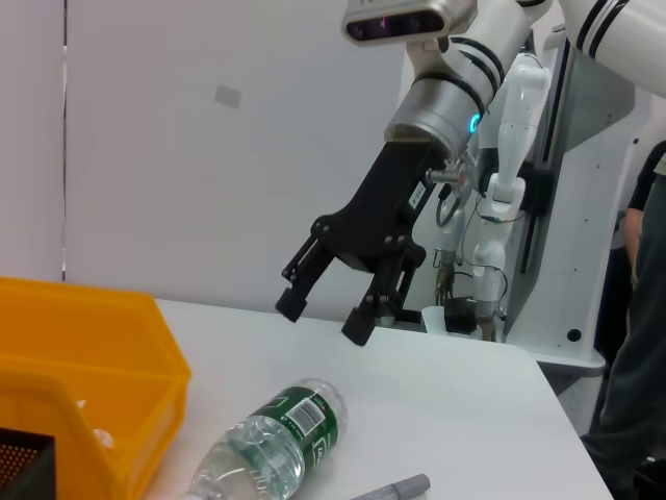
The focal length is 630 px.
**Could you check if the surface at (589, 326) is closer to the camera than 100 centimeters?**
No.

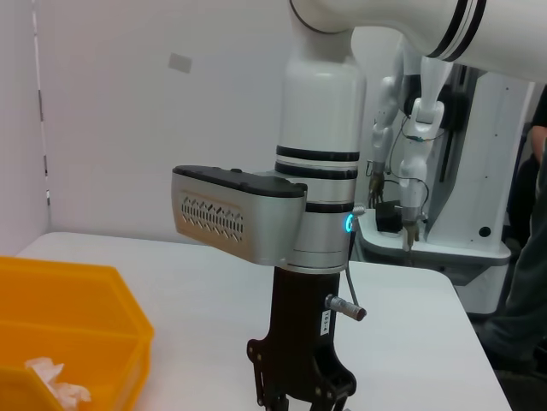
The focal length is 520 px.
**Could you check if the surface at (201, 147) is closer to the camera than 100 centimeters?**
Yes.

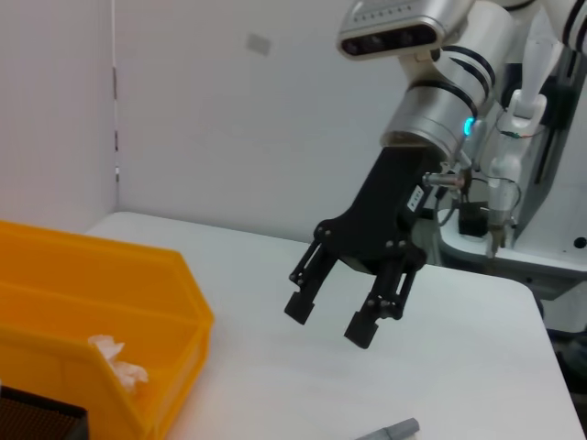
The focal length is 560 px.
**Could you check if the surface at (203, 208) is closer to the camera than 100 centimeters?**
Yes.

